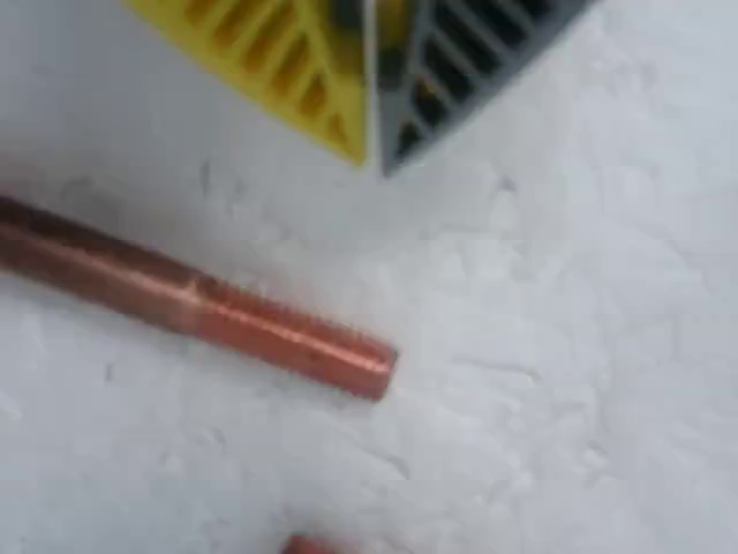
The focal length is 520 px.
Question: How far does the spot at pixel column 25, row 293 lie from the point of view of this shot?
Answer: 15.8 centimeters

